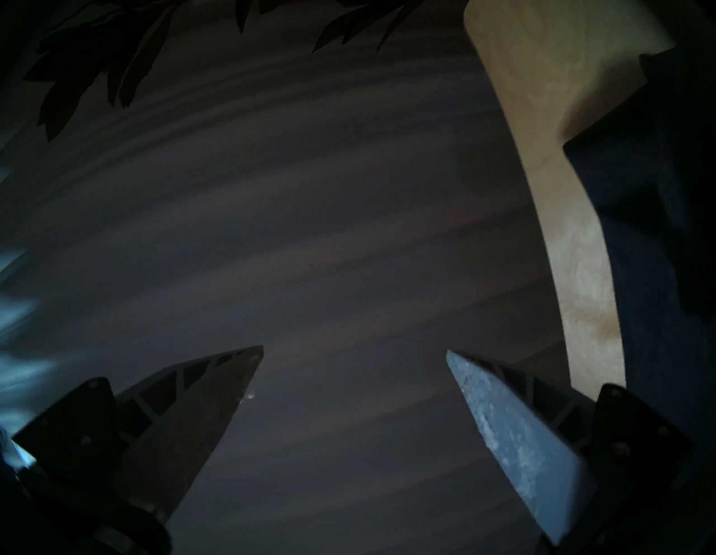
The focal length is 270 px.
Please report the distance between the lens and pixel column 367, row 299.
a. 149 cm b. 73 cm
b.
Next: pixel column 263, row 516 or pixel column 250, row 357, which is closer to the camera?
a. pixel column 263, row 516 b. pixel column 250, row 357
b.
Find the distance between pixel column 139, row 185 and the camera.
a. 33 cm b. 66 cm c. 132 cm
b.
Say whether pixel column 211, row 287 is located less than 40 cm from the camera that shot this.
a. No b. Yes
a.
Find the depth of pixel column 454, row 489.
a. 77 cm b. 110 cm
a.
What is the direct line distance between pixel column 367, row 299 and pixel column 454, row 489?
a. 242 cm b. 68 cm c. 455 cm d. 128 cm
b.
